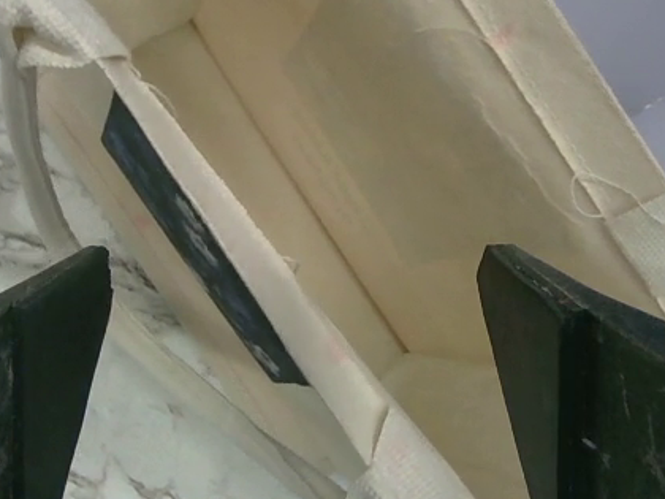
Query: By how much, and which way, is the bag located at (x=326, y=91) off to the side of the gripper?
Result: Best guess: 0.011 meters right.
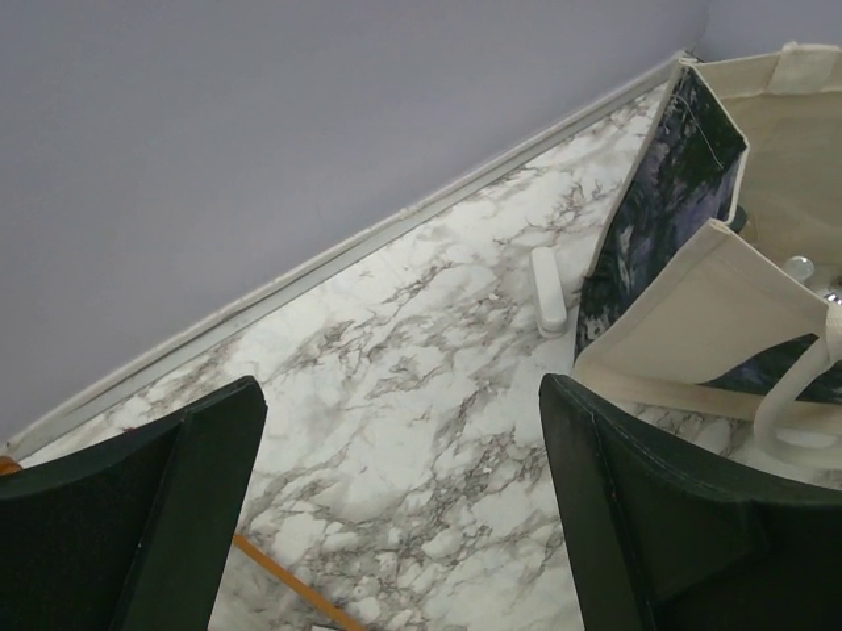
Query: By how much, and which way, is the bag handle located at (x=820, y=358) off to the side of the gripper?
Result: Best guess: 0.226 meters right.
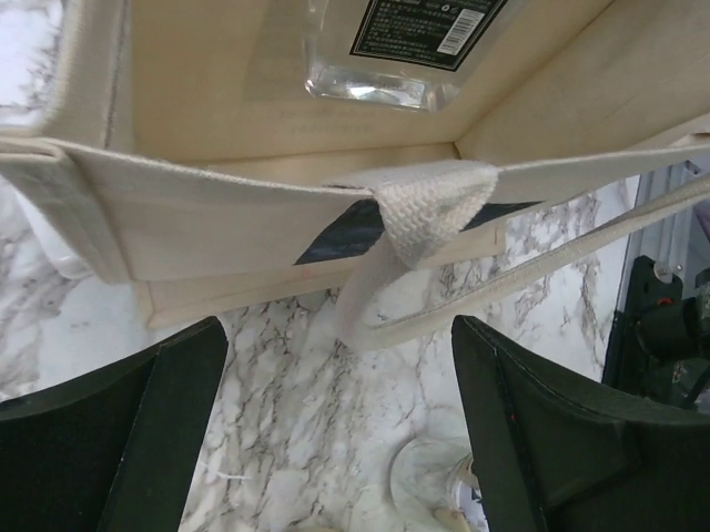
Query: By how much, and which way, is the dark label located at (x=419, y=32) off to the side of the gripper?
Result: Best guess: 0.032 meters right.
